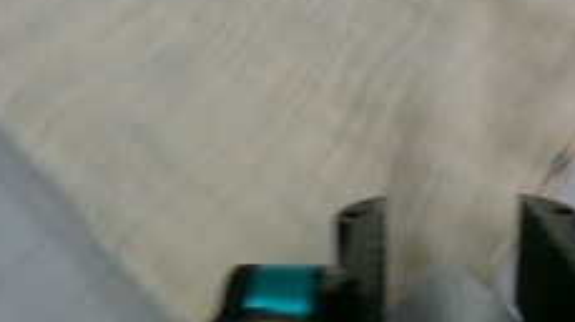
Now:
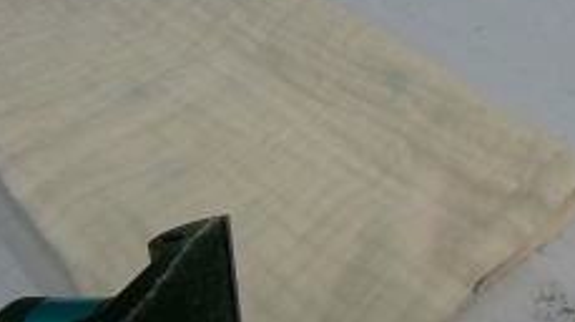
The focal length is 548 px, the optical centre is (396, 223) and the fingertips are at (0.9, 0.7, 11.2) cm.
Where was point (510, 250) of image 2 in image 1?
out of view
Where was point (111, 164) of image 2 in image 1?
[96, 62]
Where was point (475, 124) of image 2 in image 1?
out of view
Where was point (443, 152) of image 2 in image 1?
out of view
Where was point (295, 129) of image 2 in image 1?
out of view
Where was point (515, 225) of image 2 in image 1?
out of view
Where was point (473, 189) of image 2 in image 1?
[532, 23]
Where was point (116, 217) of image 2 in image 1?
[114, 128]
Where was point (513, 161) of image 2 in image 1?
out of view
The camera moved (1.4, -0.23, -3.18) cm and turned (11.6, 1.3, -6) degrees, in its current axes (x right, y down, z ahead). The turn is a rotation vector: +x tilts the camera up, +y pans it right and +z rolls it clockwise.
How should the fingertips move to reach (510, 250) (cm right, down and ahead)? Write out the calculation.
Same point in image 1: out of view, so can't triangulate
Depth ≈ 16.1 cm
Right of the camera = (x − centre x) × depth ÷ focal length = (510 − 396) × 16.1 ÷ 548 = 3.3 cm
Down from the camera = (y − centre y) × depth ÷ focal length = (250 − 223) × 16.1 ÷ 548 = 0.8 cm
Offset = (right, down, depth) − fingertips = (3.3, 0.8, 16.1) − (0.9, 0.7, 11.2) = (2.4, 0.1, 4.9) cm
If I closed now, would that point be between the fingertips? no
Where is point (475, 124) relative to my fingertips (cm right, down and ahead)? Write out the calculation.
Same point in image 1: out of view, so can't triangulate
Depth ≈ 18.4 cm
Right of the camera = (x − centre x) × depth ÷ focal length = (475 − 396) × 18.4 ÷ 548 = 2.7 cm
Down from the camera = (y − centre y) × depth ÷ focal length = (124 − 223) × 18.4 ÷ 548 = -3.3 cm
Offset = (right, down, depth) − fingertips = (2.7, -3.3, 18.4) − (0.9, 0.7, 11.2) = (1.8, -4.0, 7.2) cm
If I closed now, would that point be between the fingertips? no
